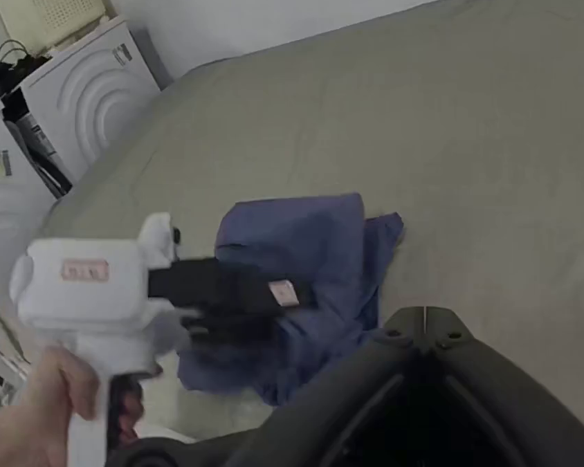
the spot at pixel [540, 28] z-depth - 0.563 m.
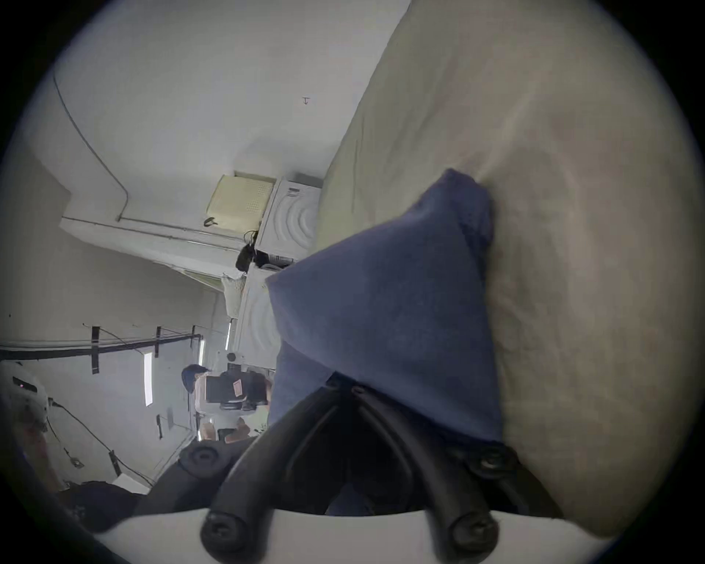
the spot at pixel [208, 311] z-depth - 6.899 m.
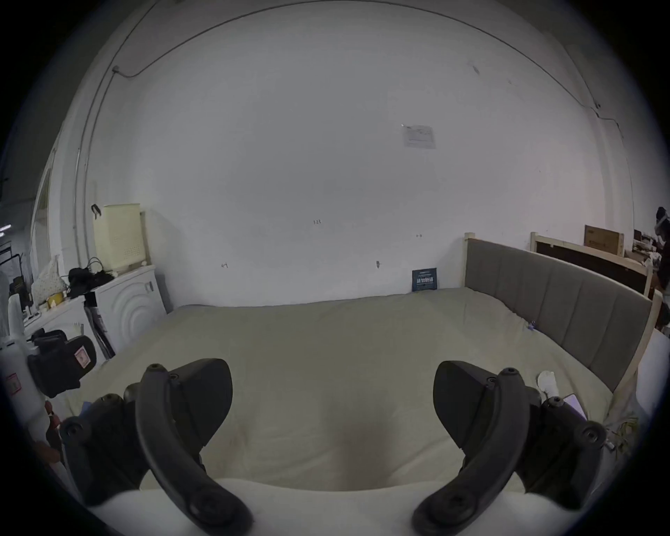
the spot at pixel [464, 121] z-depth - 0.938 m.
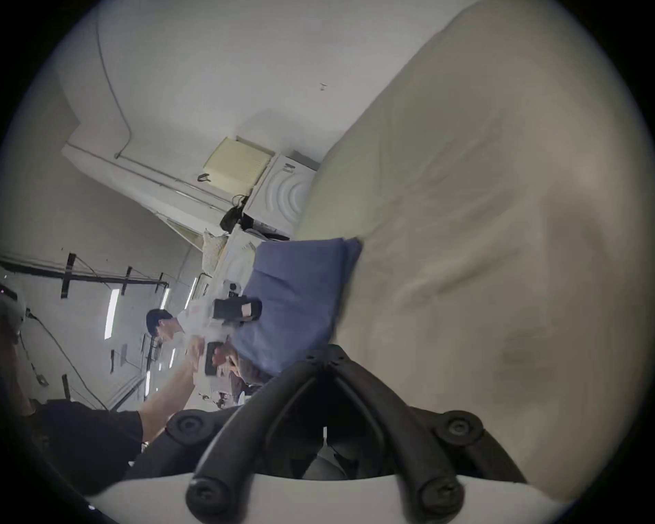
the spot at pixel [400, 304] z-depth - 0.156 m.
